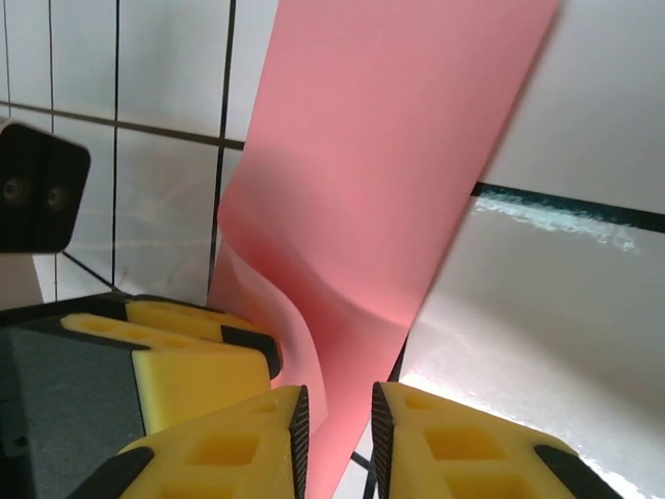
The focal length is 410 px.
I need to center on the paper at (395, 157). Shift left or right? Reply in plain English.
That's right.

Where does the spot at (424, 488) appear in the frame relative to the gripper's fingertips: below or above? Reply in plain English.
In the frame, the spot at (424, 488) is below the gripper's fingertips.

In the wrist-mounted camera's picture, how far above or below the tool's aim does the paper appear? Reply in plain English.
Estimate: 4.3 cm up.

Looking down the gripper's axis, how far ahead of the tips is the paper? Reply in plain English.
5.7 cm.

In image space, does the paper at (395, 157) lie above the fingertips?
Yes.

